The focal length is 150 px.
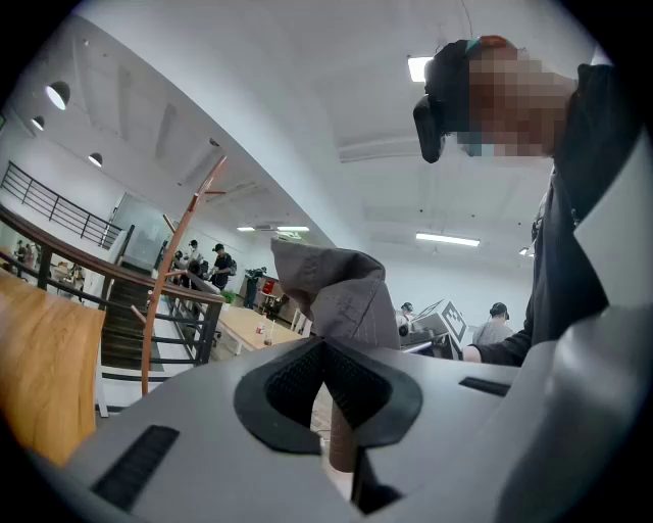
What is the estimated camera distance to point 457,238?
2.199 m

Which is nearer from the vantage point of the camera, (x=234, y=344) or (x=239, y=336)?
(x=239, y=336)

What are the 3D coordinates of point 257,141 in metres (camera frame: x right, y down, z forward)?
(-0.572, -0.999, 1.029)

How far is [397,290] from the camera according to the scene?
3.352 meters

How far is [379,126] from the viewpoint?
147.8 centimetres

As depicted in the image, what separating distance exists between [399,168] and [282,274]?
2.532m

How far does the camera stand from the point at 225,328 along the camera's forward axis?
1218mm

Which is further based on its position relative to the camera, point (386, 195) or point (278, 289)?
point (278, 289)

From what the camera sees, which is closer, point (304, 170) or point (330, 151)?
point (304, 170)

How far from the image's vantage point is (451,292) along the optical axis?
283.5 cm

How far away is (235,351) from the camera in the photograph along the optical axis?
6.465 ft

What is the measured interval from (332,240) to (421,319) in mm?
2069

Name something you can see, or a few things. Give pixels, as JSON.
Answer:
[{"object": "coat rack", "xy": [162, 276]}, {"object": "railing", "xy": [92, 268]}]

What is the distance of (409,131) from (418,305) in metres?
3.242

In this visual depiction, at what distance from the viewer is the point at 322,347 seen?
96 mm

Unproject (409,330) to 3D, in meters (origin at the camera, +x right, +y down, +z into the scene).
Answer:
(0.131, 0.109, 0.213)

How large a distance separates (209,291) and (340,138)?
2.428 metres

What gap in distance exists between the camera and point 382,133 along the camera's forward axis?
1553mm
